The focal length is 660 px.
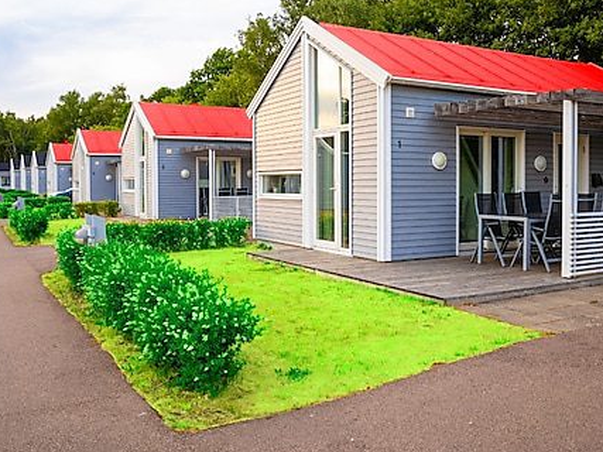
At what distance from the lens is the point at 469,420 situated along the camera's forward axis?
4271 mm

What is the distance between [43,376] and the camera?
5.50 m

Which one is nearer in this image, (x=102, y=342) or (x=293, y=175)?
(x=102, y=342)

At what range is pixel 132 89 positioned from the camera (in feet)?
226

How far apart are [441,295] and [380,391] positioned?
10.3 ft

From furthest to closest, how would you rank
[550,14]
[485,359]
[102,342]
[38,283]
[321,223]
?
[550,14], [321,223], [38,283], [102,342], [485,359]

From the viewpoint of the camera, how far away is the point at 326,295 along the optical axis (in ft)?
28.0

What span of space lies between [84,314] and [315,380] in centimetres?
386

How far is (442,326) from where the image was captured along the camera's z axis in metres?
6.65

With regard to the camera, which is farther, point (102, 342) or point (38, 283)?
point (38, 283)

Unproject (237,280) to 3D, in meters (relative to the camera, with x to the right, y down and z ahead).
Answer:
(-0.96, 0.82, 10.01)

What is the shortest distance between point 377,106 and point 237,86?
2884 centimetres

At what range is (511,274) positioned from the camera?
9421 millimetres

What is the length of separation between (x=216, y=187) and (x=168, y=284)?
59.1 ft

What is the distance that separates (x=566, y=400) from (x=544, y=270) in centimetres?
556

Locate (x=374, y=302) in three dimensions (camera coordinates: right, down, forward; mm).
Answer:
(876, 915, 7896)

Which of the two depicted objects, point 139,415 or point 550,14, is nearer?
point 139,415

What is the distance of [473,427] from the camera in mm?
4154

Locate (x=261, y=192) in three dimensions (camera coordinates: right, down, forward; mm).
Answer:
(-911, -769, 15263)

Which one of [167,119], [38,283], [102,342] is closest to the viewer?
[102,342]

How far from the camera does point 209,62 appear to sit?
185ft

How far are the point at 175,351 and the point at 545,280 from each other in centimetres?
592

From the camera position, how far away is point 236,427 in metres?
4.26
